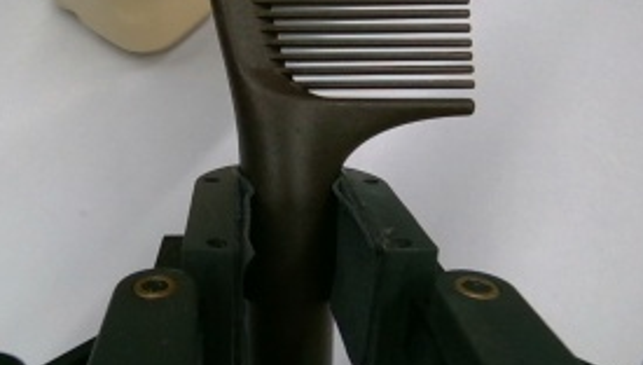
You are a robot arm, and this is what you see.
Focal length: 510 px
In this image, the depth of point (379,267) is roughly 7.8 centimeters.
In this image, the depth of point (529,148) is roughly 22.2 centimeters.
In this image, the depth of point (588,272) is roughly 19.9 centimeters.
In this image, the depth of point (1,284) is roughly 17.1 centimeters.
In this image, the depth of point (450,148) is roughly 21.8 centimeters.
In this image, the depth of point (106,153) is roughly 20.0 centimeters.
